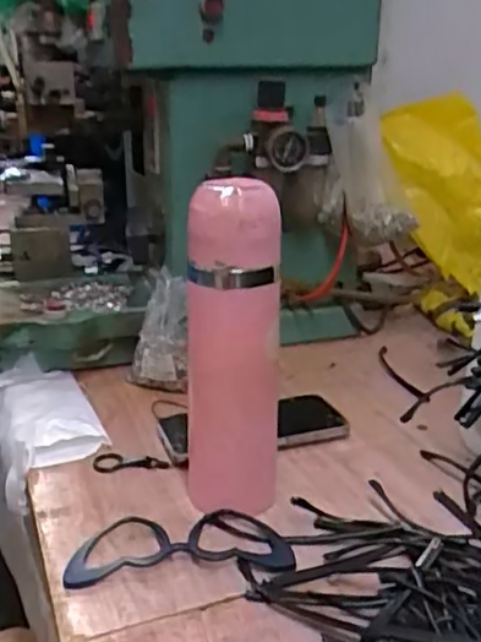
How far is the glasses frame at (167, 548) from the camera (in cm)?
48.8
